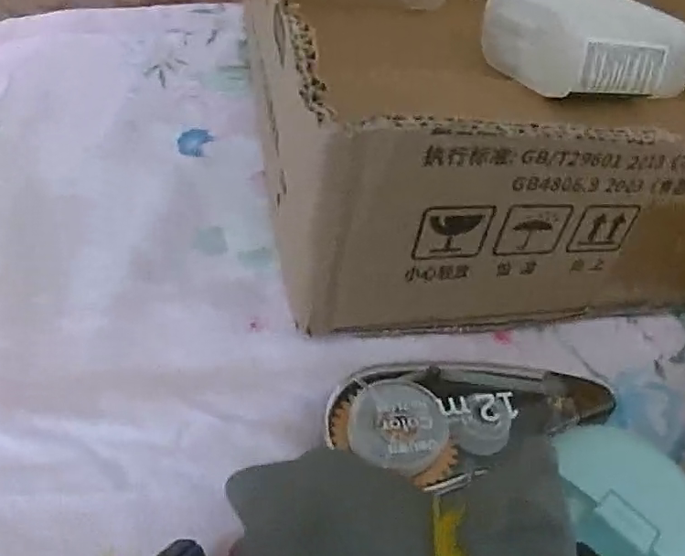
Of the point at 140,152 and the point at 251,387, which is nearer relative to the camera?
the point at 251,387

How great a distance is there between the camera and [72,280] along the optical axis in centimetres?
20.6

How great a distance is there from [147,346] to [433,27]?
0.759 feet

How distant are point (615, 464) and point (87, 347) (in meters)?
0.151

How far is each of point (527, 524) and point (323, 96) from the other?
0.337ft

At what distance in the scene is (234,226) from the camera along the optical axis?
233mm

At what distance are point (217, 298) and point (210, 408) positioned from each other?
0.040m

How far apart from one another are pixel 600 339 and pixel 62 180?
7.90 inches

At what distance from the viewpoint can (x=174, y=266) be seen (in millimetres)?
216

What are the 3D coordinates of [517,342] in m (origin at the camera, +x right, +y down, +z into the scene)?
(0.056, 0.020, 0.215)

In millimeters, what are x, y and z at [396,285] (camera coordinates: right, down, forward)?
(15, 2, 190)

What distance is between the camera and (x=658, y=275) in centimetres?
21.3

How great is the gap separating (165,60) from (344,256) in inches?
7.21

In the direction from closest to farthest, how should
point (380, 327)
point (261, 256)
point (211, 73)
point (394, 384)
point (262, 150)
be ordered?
1. point (394, 384)
2. point (380, 327)
3. point (261, 256)
4. point (262, 150)
5. point (211, 73)

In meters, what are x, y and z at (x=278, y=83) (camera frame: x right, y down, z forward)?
(-0.020, -0.060, 0.203)

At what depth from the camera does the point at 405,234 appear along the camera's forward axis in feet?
0.576

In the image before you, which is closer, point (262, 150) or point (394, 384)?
point (394, 384)

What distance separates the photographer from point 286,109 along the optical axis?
18.6 centimetres

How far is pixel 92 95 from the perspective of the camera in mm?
279

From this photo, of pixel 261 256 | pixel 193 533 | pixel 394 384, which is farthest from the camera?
pixel 261 256

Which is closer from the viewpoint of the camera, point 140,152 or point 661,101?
point 140,152

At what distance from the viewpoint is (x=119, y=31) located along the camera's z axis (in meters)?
0.320

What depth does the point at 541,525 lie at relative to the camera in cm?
11.8
